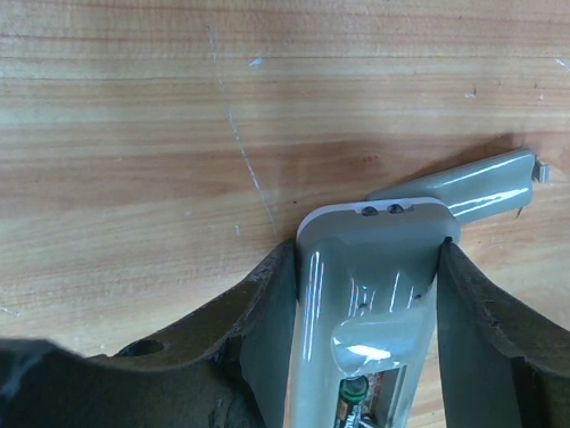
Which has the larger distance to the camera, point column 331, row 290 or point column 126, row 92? point column 331, row 290
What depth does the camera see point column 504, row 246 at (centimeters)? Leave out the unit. 18.0
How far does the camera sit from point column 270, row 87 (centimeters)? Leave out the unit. 12.2
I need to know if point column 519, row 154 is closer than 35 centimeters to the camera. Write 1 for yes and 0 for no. 1
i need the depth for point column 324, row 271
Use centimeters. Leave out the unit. 13.7
